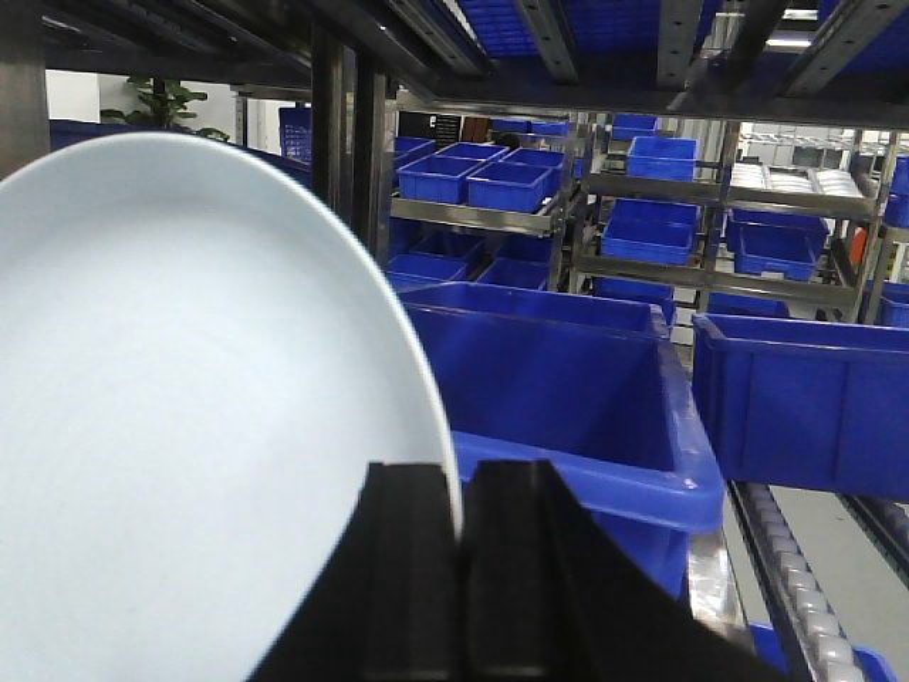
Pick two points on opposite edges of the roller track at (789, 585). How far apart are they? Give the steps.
Actual size ≈ 4.5 cm
Opposite edges: (763, 597), (813, 575)
Size in the image = √((813 - 763)² + (597 - 575)²) = 55 px
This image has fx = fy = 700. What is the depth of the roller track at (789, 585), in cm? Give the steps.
Distance = focal length × actual size / size in the image = 700 × 4.5 / 55 = 57.3 cm
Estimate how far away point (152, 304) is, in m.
0.18
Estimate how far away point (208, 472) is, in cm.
17.5
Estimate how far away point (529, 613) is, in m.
0.08
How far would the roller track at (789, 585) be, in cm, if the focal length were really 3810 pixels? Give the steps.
Distance = focal length × actual size / size in the image = 3810 × 4.5 / 55 = 311.7 cm
